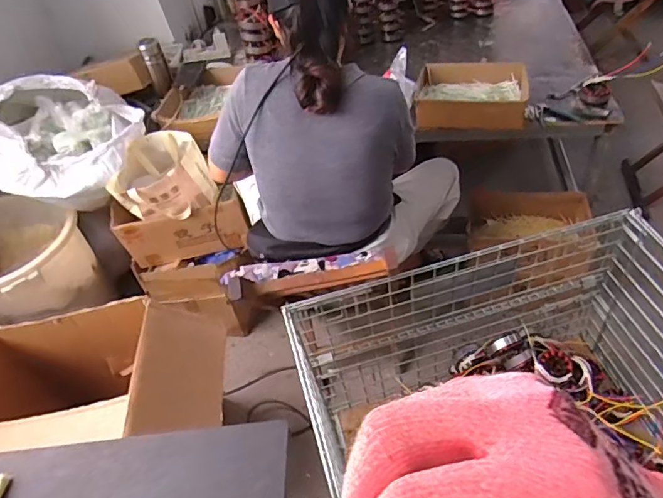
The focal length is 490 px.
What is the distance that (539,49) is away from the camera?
1798mm

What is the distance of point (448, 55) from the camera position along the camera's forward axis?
1894 mm

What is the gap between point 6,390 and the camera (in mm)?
1239

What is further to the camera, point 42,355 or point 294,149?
point 42,355

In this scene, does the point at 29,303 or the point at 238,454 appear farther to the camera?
the point at 29,303

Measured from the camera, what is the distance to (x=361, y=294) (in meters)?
1.029

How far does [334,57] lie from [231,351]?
1.021 metres

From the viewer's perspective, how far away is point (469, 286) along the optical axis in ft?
3.601

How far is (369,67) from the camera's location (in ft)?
6.326

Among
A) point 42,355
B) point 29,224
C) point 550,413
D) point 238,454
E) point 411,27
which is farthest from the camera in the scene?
point 411,27

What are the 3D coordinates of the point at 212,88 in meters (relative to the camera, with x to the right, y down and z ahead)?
(-0.389, -0.536, 1.707)

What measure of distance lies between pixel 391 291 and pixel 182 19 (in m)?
1.612

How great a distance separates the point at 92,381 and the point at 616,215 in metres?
1.349

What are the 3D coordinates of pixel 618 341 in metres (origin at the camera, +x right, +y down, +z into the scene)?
(0.721, 0.232, 1.166)

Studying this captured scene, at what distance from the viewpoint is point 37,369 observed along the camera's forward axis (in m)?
1.283

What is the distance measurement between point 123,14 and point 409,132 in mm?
1436

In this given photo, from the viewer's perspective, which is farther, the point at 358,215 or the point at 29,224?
the point at 29,224

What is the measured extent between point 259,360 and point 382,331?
614 mm

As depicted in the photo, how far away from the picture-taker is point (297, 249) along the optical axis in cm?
121.2

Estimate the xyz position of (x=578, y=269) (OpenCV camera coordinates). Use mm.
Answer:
(623, 51, 1187)

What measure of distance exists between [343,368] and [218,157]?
0.579 meters

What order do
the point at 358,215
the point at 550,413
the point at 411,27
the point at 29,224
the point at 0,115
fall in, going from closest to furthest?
1. the point at 550,413
2. the point at 358,215
3. the point at 0,115
4. the point at 29,224
5. the point at 411,27

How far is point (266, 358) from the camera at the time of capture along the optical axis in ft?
5.361
